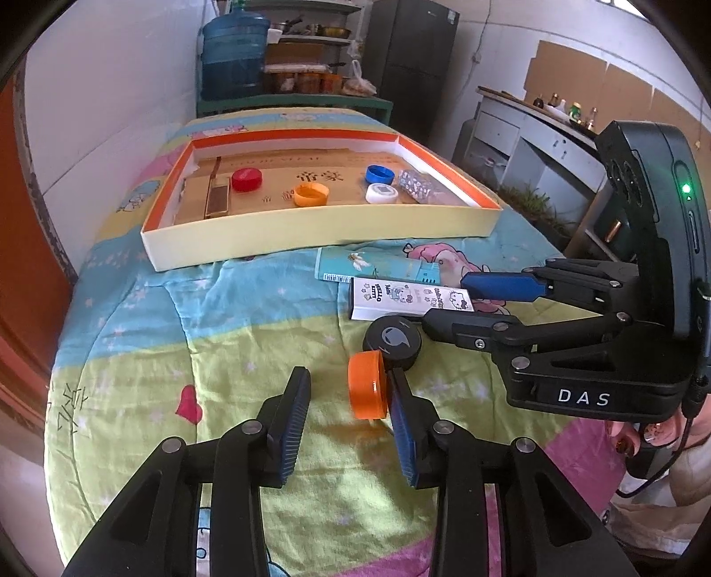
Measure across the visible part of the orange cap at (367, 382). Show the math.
Actual span: about 2.9 cm
Edges: (365, 351), (370, 419)
Apparent span = sqrt((370 - 365)^2 + (419 - 351)^2) = 68 px
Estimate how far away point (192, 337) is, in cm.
13.0
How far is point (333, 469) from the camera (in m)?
0.099
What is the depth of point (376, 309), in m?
0.151
